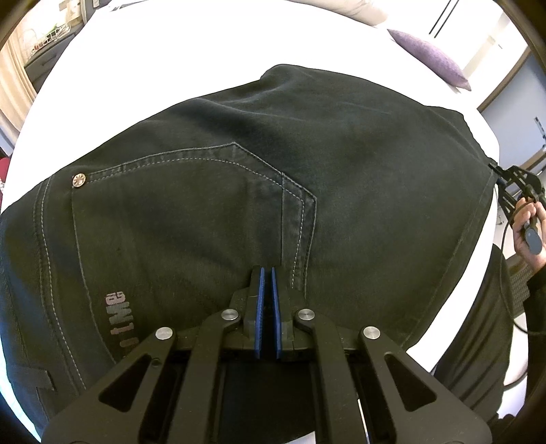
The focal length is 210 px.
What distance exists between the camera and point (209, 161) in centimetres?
13.2

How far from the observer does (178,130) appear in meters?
0.132

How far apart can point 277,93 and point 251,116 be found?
4.8 cm

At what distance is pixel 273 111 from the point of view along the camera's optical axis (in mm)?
157

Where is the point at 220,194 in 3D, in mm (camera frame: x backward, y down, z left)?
(-127, -18, 29)

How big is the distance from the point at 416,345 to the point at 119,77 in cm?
42.5

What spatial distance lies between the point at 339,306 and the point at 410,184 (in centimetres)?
12.6

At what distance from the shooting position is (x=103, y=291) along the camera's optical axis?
80 millimetres

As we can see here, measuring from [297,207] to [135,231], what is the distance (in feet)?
0.326

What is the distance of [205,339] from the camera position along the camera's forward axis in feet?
0.202

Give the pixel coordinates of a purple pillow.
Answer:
(430, 58)

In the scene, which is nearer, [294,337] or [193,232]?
[294,337]

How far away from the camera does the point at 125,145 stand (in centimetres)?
11.7

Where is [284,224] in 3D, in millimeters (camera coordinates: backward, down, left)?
(-132, 0, -10)

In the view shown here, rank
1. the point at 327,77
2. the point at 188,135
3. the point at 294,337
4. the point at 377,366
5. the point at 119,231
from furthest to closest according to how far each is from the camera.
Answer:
the point at 327,77 → the point at 188,135 → the point at 119,231 → the point at 294,337 → the point at 377,366

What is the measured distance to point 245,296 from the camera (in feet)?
0.300

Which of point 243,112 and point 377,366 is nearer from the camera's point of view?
point 377,366

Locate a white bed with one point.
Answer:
(171, 51)

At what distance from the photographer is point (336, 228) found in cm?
13.6
